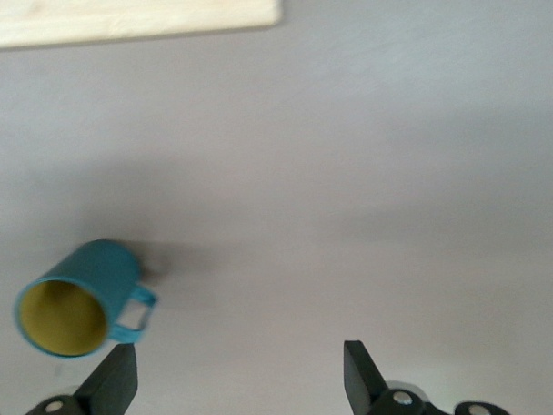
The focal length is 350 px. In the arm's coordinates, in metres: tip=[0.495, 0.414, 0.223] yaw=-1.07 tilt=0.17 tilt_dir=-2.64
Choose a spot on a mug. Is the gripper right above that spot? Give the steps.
Mug: pixel (68, 309)
Spot straight below the gripper: (251, 217)
Error right in the image ≈ -0.180 m
Error up in the image ≈ -0.075 m
Image right, in the arm's axes = (cos(yaw), sin(yaw)) = (cos(-1.07), sin(-1.07)) = (0.480, -0.877)
Image up, in the arm's axes = (-sin(yaw), cos(yaw)) = (0.877, 0.480)
Move = error right × image right + error up × image up = -0.180 × (0.480, -0.877) + (-0.075) × (0.877, 0.480) = (-0.152, 0.122) m
Goal = tip + move = (0.495, 0.414) + (-0.152, 0.122) = (0.343, 0.536) m
Distance to move = √((-0.152)² + 0.122²) = 0.195 m
Lined up (within 0.02 m)? 0.195 ≥ 0.02, so no
